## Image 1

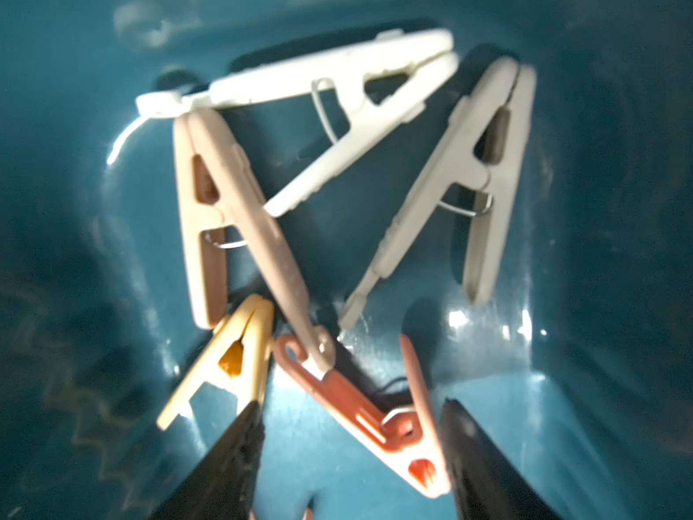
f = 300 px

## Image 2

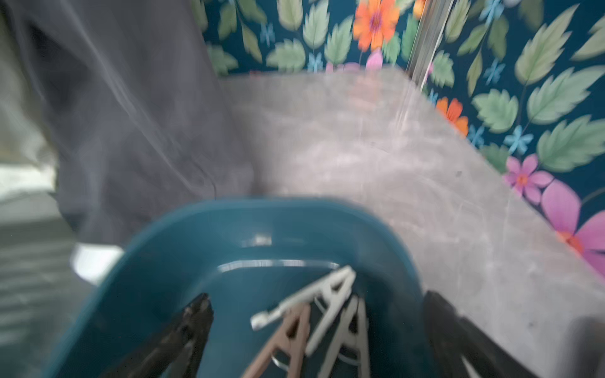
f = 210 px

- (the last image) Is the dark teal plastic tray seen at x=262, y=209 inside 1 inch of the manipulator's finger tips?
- No.
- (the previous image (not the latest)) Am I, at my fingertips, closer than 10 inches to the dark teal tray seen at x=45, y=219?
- Yes.
